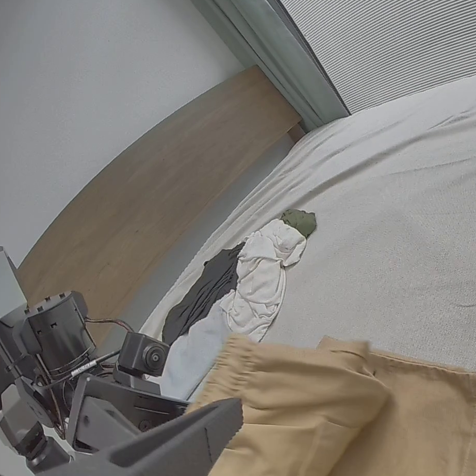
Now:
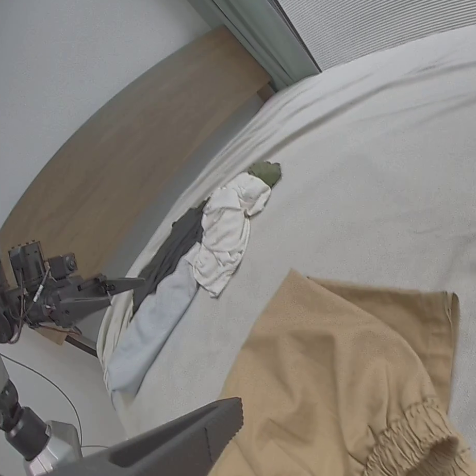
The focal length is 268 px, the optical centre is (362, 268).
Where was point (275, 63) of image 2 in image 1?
[305, 103]
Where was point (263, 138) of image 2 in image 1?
[295, 182]
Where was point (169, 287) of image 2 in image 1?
[202, 331]
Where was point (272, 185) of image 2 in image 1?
[307, 236]
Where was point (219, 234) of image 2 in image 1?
[255, 284]
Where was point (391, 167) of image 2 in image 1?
[430, 230]
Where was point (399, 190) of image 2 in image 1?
[440, 257]
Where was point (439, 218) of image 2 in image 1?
out of view
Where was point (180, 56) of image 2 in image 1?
[215, 95]
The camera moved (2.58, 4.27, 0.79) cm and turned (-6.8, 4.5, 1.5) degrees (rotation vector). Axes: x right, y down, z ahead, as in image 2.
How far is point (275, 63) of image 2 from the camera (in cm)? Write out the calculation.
In image 1: (305, 103)
Lens distortion: too large to triangulate
Estimated depth ~ 108.9 cm
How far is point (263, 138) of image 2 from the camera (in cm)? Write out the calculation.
In image 1: (295, 182)
Lens distortion: too large to triangulate
Estimated depth ~ 78.7 cm
